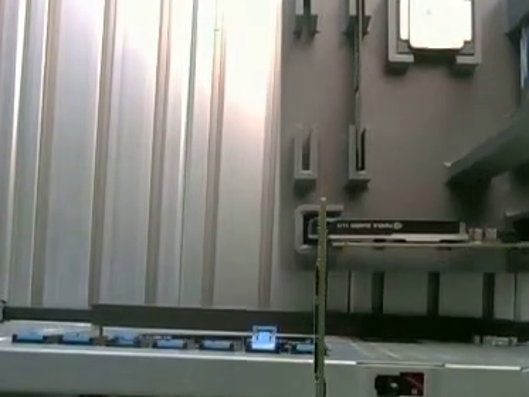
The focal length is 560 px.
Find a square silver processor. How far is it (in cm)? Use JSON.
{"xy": [436, 13], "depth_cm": 38.1}
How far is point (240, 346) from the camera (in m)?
0.25
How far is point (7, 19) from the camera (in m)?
0.39
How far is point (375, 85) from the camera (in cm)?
39.1
